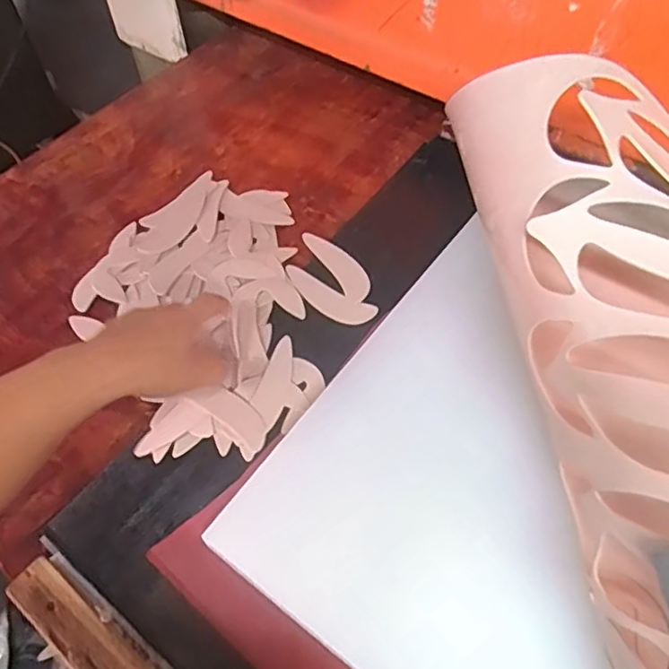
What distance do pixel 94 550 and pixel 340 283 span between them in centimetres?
31.5

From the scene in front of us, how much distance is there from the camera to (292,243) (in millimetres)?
634

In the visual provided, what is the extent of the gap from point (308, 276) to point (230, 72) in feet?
1.247

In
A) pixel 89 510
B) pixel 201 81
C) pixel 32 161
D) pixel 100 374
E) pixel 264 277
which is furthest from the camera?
pixel 201 81

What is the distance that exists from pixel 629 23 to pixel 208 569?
21.43 inches

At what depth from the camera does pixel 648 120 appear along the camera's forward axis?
1.283ft

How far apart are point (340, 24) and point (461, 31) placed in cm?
15.7

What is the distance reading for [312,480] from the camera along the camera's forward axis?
1.554ft

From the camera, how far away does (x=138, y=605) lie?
0.451 meters

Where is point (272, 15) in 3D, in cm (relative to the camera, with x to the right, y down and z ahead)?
(-7.6, -39.0, 74.2)

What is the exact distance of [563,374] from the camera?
1.215 ft

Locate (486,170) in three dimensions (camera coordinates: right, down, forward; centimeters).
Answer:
(11.3, -12.2, 45.2)

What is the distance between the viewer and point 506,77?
428mm

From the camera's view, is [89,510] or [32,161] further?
[32,161]

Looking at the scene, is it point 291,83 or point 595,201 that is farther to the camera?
point 291,83

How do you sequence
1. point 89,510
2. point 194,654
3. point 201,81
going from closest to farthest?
point 194,654 → point 89,510 → point 201,81

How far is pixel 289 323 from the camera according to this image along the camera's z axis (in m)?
0.574

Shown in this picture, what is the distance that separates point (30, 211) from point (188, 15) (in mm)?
359

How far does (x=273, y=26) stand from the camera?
2.462 feet

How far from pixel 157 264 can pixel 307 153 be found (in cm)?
23.0

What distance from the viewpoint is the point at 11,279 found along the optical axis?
2.109ft

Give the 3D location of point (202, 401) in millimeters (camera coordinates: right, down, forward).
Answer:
(-112, 57, 514)

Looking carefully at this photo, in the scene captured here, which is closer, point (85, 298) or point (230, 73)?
point (85, 298)
